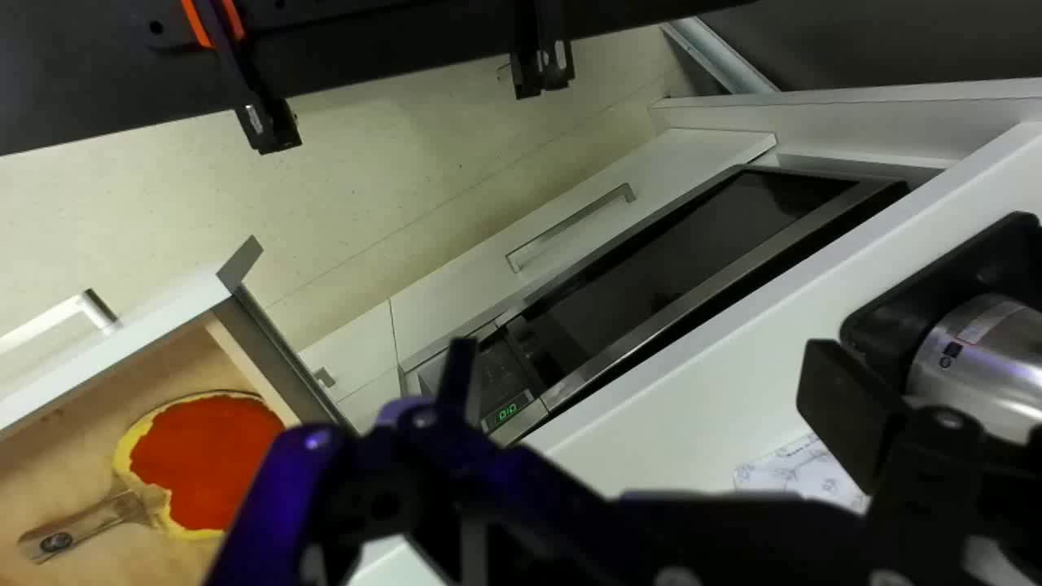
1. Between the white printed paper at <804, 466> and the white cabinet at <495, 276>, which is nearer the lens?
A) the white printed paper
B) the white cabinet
A
